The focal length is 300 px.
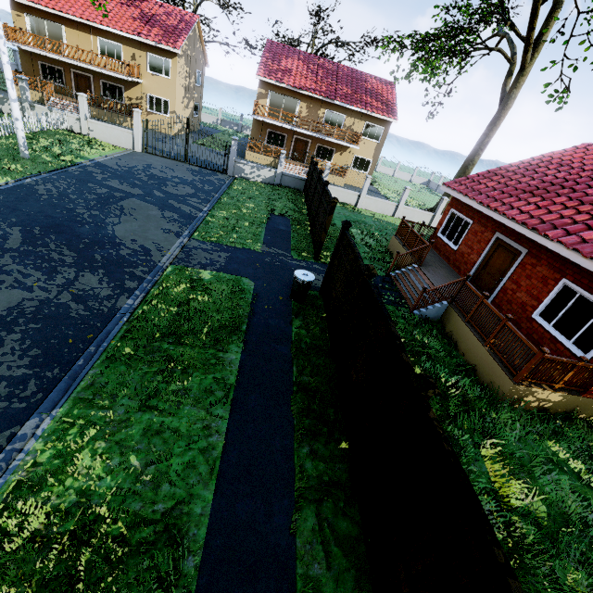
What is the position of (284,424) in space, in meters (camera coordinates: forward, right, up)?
(5.68, -0.22, -2.46)

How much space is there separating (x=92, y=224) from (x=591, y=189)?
17.0 metres

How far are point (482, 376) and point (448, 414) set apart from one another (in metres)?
2.15

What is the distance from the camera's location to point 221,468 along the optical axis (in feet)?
15.6

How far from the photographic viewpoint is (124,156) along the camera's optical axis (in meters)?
18.6

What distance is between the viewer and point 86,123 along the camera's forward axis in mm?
19422

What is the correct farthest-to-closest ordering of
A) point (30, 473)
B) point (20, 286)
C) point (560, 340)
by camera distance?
point (560, 340) > point (20, 286) > point (30, 473)

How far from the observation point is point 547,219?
30.4ft

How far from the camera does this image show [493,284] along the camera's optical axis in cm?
1108

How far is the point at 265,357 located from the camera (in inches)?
277

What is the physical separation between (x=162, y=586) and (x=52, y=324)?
5.44 meters

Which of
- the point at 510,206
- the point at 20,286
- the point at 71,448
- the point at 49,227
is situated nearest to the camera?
the point at 71,448

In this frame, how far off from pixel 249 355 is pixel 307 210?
13.0 m

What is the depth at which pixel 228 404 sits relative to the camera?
575 centimetres

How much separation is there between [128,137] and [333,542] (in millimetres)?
24286

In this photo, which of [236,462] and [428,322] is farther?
[428,322]

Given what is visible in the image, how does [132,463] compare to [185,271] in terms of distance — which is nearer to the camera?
[132,463]

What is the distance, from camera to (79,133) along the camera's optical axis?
779 inches

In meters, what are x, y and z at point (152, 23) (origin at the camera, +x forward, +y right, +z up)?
(25.55, -12.41, 23.51)

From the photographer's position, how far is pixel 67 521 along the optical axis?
150 inches

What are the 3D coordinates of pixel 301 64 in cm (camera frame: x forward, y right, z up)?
(2834, 49, 2219)

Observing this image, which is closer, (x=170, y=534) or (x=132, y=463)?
(x=170, y=534)

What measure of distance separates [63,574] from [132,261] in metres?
7.53
